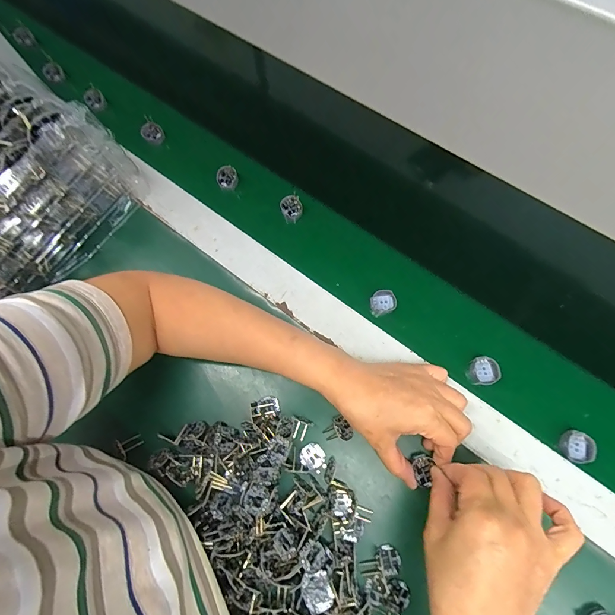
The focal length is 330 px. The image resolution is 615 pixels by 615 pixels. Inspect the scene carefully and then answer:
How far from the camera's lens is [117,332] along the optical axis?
27.8 centimetres

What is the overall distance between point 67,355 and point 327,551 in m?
0.269

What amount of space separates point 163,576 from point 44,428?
0.138 metres

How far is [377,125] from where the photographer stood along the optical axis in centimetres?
96.6

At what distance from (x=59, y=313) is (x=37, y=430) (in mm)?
82

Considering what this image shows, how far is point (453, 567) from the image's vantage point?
227mm

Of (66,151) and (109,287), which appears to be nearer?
(109,287)

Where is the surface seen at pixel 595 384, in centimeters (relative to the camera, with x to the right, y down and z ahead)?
(29.4, 7.8, 34.2)

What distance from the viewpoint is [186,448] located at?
13.24 inches

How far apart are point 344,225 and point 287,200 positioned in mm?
78

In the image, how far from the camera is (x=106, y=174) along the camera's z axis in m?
0.390

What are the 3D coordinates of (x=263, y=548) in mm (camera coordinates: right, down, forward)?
(-40, 219, 304)

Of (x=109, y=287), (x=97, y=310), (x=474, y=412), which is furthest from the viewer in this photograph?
(x=474, y=412)

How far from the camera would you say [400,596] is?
0.980 ft

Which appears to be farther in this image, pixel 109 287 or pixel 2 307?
pixel 109 287

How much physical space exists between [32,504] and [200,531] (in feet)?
0.495

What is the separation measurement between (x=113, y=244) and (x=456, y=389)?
431 mm

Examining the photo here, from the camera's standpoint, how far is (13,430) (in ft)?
0.678

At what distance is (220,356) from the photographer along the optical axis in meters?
0.330

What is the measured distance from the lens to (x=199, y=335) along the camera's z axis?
31.3 centimetres

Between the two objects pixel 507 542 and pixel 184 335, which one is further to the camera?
pixel 184 335

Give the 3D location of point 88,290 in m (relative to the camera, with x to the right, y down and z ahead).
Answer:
(-0.181, -0.014, 0.277)

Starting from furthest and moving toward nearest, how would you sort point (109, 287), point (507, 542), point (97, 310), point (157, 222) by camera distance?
point (157, 222) → point (109, 287) → point (97, 310) → point (507, 542)
